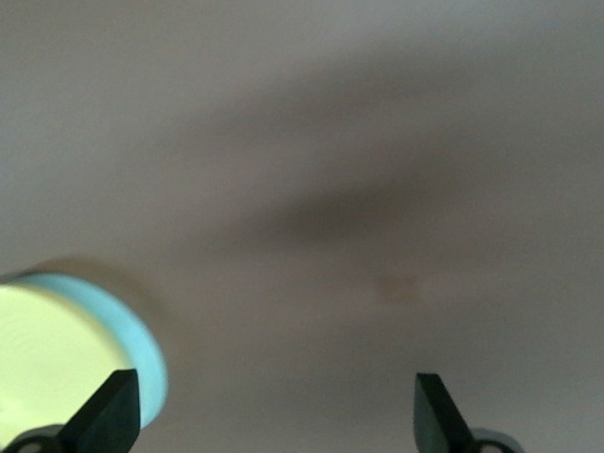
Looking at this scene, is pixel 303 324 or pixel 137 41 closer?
pixel 137 41

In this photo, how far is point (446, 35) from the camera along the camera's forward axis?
276mm

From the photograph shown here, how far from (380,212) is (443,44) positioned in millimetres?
116

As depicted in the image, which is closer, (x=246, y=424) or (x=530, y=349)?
(x=530, y=349)

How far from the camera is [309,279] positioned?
35.7 centimetres

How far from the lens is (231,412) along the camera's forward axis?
0.424m

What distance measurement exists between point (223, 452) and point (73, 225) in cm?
24.7

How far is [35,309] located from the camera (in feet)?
1.269

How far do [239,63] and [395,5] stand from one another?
0.105 metres

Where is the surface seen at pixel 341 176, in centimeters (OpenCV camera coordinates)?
(2.7, -3.5, 32.1)

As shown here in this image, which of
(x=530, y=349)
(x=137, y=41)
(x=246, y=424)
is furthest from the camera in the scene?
(x=246, y=424)

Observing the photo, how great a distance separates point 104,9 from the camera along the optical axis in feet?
1.016

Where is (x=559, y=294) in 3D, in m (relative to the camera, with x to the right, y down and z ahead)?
(0.180, 0.048, 0.323)

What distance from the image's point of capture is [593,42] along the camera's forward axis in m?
0.262

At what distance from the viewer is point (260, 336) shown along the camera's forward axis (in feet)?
1.265

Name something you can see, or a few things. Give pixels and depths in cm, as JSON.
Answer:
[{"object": "yellow plate", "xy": [24, 362], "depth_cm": 41.5}, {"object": "green plate", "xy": [131, 325], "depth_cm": 39.4}]

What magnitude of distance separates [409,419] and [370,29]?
0.302 m

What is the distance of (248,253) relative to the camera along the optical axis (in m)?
0.359
